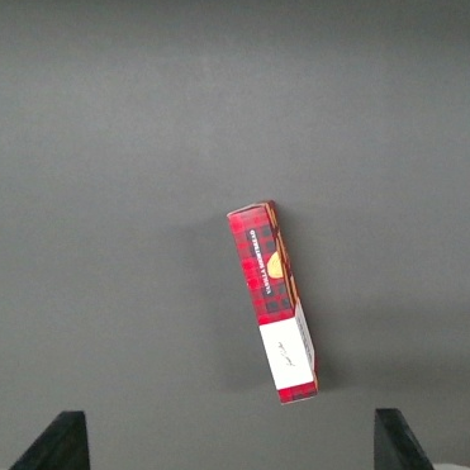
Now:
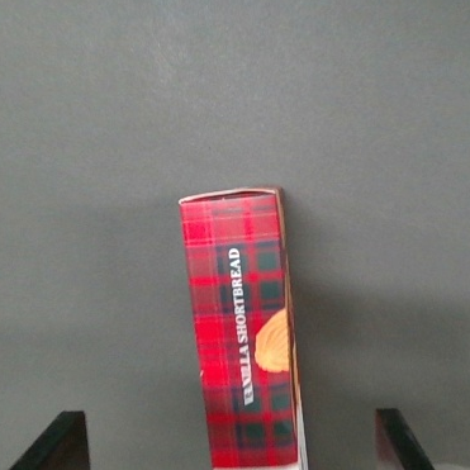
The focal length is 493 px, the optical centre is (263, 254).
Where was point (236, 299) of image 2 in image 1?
[255, 250]
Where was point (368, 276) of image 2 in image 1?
[323, 237]
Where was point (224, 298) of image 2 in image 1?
[250, 251]
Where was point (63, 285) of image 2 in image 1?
[171, 267]
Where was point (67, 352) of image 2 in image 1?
[178, 302]
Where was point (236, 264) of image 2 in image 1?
[252, 236]
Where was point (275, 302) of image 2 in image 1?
[271, 249]
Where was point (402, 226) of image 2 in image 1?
[335, 208]
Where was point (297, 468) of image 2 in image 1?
[293, 319]
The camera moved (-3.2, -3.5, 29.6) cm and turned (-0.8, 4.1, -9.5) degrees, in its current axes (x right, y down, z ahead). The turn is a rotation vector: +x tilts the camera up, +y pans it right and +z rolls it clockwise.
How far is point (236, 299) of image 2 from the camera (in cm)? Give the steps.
Match in image 1: (255, 250)
Lens distortion: small
Corrected for the turn = (255, 250) rotated by (0.8, -4.1, 9.5) degrees = (221, 239)
Disparity in y = 239 - 299 = -60 px
Pixels from centre = 239 - 254 = -15 px
Depth = (focal length * move down - pixels from centre * move ahead) / disparity = (493 * (-3.5) - (-15) * 29.6) / (-60) = (-1725.5 - (-444)) / (-60) = -1281.5 / (-60) = 21.4 cm
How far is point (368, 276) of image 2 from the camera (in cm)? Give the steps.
Match in image 1: (323, 237)
Lens distortion: small
Corrected for the turn = (323, 237) rotated by (0.8, -4.1, 9.5) degrees = (290, 237)
Disparity in x = 290 - 368 = -78 px
Pixels from centre = 290 - 263 = 27 px
Depth = (focal length * move right - pixels from centre * move ahead) / disparity = (493 * (-3.2) - 27 * 29.6) / (-78) = (-1577.6 - 799.2) / (-78) = -2376.8 / (-78) = 30.5 cm
